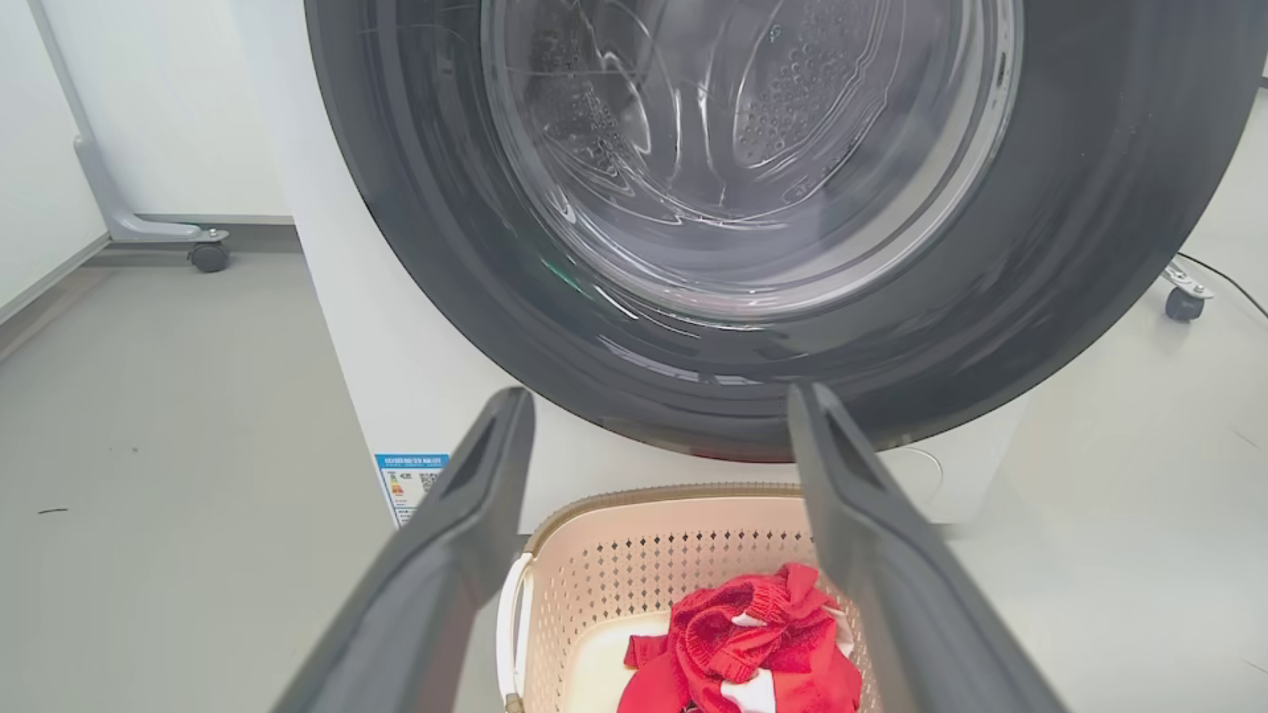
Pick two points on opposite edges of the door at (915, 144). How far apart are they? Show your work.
Physical span: about 46.0 cm
Edge pixels: (339, 144), (1235, 144)
Span in the image = 1235 - 339 = 896 px
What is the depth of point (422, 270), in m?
0.420
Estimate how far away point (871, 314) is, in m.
0.424
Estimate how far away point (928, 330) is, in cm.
40.5
